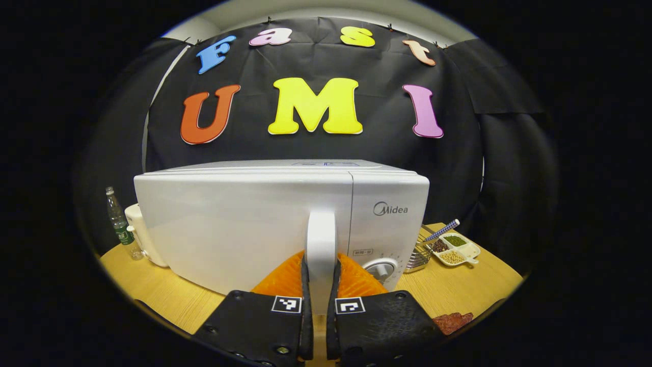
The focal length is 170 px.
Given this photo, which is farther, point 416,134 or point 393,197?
point 416,134

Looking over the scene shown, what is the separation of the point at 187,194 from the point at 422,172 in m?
0.67

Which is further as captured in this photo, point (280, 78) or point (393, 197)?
point (280, 78)

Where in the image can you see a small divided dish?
(457, 248)

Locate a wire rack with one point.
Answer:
(419, 256)

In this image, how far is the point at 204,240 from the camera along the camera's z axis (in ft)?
0.43

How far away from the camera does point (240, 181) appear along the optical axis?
0.12 meters

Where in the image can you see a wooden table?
[153,290]

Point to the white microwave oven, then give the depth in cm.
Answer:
[244, 224], 12.4 cm

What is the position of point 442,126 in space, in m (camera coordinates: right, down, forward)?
(0.504, -0.284, 0.513)

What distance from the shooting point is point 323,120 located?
0.53m

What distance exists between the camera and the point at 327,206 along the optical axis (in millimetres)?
121

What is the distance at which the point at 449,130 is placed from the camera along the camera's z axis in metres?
0.51

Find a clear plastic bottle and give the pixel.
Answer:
(118,223)

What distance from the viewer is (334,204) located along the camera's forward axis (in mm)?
121

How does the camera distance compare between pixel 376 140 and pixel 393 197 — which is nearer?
pixel 393 197

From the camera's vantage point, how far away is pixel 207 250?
0.13 meters

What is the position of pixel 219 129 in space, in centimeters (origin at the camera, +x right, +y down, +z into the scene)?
(-39.5, -24.1, 49.2)

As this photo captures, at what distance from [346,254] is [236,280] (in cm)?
13.9

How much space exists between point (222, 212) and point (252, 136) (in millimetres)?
482

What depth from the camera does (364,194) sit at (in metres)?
0.12

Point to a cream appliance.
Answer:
(142, 239)

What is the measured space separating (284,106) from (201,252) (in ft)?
1.83
